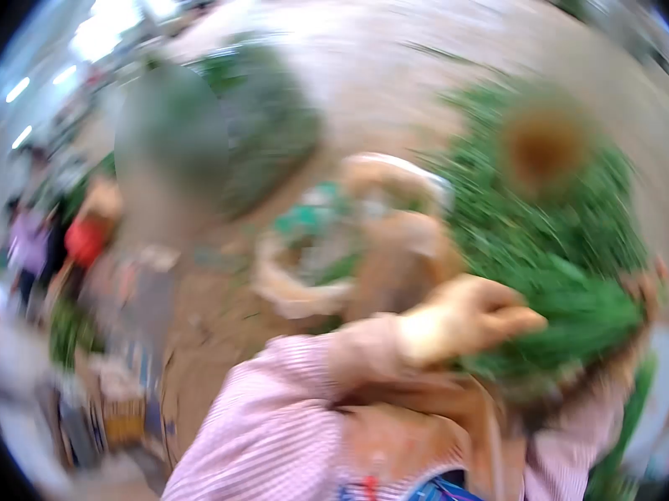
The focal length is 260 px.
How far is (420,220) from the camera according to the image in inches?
13.66

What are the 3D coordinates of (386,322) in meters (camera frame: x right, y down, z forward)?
(0.054, 0.075, 0.257)

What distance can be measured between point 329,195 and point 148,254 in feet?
3.177

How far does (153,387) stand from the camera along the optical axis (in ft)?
2.788

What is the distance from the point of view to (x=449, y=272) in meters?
0.308

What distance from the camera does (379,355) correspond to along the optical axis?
23.8 cm

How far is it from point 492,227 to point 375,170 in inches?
16.17

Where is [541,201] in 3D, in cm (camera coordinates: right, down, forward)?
(62.4, -15.2, 57.9)

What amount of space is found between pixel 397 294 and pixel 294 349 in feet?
0.518

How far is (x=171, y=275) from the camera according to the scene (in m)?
0.962

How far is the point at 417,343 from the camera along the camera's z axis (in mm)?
224

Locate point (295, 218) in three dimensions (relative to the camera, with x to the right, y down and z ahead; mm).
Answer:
(-125, -104, 813)

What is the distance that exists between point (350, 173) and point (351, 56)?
833 millimetres

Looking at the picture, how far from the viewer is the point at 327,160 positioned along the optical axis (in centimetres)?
91.1

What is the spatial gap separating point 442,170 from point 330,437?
819 mm

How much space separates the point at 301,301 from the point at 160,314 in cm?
75.4

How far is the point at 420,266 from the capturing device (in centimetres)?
31.9

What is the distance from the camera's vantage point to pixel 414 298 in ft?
1.077
